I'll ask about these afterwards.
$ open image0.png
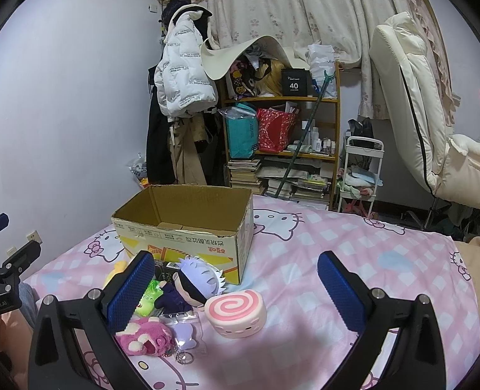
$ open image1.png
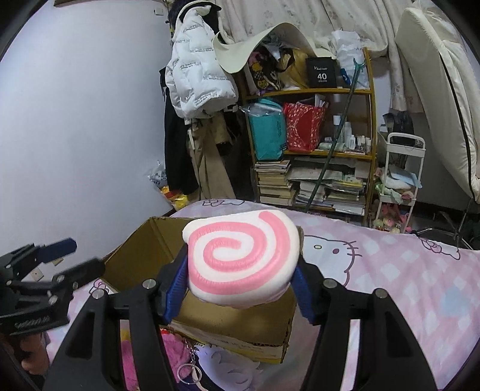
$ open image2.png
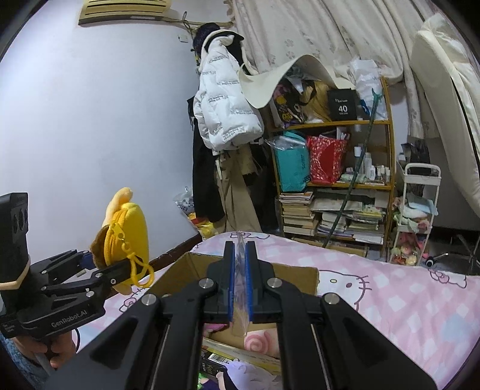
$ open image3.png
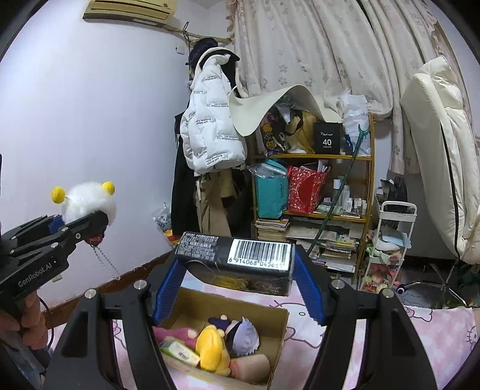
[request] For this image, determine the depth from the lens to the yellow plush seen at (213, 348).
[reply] 20.7 centimetres
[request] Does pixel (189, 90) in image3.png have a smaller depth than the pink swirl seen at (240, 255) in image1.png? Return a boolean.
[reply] false
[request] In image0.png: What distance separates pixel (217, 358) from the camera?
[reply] 18.8 centimetres
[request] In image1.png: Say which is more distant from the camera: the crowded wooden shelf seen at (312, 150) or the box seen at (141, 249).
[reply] the crowded wooden shelf
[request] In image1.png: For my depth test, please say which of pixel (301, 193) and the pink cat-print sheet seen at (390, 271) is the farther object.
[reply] pixel (301, 193)
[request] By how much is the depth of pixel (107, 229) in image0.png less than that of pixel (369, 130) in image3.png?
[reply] 21.9 centimetres
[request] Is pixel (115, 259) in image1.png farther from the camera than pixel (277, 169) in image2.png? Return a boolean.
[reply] false
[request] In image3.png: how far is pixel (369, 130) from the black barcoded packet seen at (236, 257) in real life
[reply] 95.3 centimetres
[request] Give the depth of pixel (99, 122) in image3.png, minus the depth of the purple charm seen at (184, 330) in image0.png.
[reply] 61.0 centimetres
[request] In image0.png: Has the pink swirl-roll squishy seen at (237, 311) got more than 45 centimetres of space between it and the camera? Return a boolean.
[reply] false
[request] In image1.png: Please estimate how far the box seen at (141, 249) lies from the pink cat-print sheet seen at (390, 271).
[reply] 43.2 centimetres
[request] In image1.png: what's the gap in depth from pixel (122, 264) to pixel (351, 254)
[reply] 5.7 centimetres
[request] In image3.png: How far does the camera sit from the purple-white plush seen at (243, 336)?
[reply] 26.0 centimetres
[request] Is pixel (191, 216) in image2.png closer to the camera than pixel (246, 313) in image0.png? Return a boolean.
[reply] false
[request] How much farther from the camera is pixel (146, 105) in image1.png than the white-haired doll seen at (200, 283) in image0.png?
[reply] 76.0 centimetres
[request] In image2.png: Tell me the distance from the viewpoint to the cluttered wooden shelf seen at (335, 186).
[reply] 88.6 centimetres
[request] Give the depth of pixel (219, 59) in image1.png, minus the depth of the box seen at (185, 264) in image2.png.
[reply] 34.9 centimetres
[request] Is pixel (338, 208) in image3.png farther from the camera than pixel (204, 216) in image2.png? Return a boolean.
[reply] false
